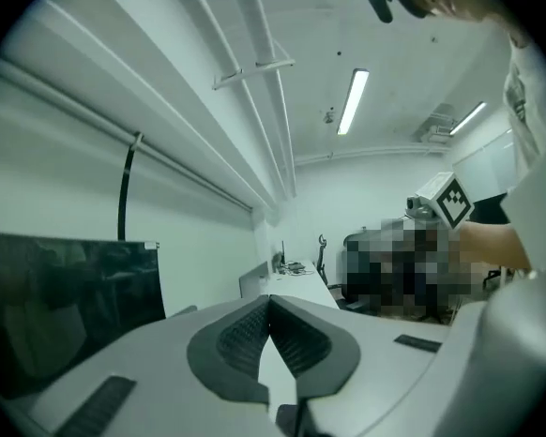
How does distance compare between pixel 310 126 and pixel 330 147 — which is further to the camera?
pixel 330 147

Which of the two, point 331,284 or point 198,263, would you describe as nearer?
point 198,263

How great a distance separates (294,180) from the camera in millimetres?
2040

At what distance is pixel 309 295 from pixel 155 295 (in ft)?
3.51

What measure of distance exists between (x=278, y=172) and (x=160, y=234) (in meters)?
1.44

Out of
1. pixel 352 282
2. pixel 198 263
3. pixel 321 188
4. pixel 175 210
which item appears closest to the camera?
pixel 175 210

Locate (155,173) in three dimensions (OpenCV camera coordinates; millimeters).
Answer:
(-662, -267, 641)

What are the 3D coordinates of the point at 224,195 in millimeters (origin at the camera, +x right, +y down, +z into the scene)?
(-499, -242, 1411)

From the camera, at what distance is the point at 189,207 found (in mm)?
891

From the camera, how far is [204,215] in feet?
3.44

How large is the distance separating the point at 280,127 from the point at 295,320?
120.9 centimetres

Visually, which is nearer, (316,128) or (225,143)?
(225,143)

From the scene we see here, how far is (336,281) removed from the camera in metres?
2.67

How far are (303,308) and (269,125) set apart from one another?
281.4 cm

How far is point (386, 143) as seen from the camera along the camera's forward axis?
269.3 cm

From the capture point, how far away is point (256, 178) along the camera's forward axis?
1.76m

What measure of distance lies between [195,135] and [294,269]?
2.00 meters

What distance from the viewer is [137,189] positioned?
521 mm

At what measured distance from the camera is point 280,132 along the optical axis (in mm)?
1064

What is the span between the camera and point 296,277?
1650 millimetres

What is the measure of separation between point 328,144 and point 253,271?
3.08 m

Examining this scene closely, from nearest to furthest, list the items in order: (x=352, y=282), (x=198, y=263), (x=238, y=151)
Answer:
(x=198, y=263), (x=238, y=151), (x=352, y=282)

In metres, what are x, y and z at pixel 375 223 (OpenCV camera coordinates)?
(2.224, 0.094, 2.712)
